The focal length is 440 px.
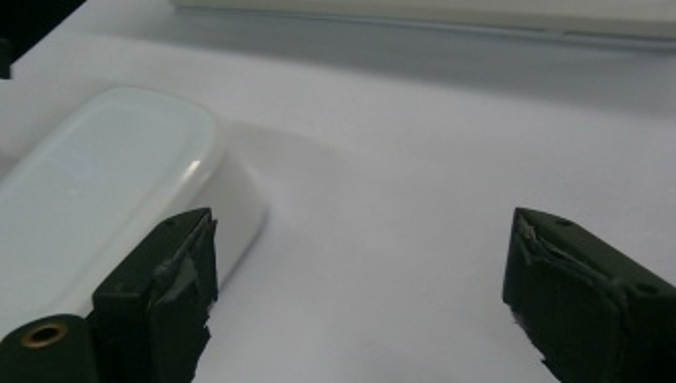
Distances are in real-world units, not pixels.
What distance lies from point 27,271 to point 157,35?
286 mm

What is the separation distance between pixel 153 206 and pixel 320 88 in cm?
14.6

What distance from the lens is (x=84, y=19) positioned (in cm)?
46.9

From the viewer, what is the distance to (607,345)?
6.9 centimetres

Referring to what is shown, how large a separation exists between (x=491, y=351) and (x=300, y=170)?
5.31 inches

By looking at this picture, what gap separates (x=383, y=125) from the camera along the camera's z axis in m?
0.247

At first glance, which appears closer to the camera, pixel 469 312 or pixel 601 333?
pixel 601 333

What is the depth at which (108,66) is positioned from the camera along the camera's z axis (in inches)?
15.49

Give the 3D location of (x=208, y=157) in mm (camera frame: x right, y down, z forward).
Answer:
(-53, -14, 179)

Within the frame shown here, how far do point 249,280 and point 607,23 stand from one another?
8.40 inches

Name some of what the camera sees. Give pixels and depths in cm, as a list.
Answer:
- container (96, 190): 18.7 cm

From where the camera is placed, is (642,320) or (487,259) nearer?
(642,320)

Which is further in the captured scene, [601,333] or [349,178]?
[349,178]

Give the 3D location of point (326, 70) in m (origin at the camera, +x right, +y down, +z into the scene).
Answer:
(-0.008, -0.078, 0.290)

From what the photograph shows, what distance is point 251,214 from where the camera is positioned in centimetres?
21.9

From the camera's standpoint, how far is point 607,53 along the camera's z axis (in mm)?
226

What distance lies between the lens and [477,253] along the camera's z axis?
0.186 meters

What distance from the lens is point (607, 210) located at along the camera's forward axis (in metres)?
0.180
